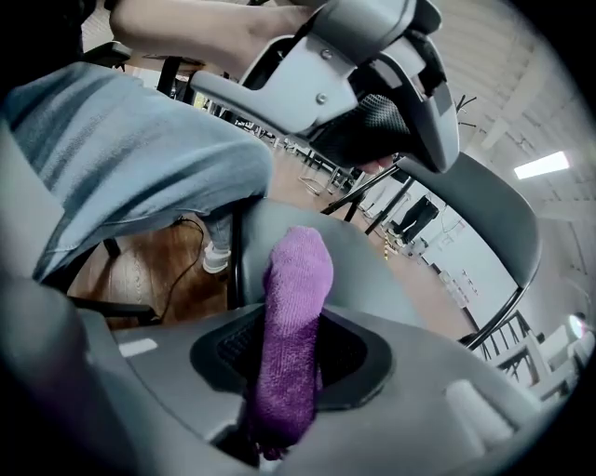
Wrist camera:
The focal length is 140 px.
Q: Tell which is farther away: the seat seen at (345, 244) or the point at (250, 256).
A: It's the seat seen at (345, 244).
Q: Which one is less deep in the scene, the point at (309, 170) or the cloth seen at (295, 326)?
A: The cloth seen at (295, 326) is closer.
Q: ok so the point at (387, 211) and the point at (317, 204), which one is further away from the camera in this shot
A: That would be the point at (317, 204).
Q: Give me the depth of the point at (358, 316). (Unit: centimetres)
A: Its depth is about 7.2cm.
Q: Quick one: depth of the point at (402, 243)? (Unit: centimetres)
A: I'd say 205.4cm.
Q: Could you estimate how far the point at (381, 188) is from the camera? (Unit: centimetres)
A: Approximately 211.2cm.
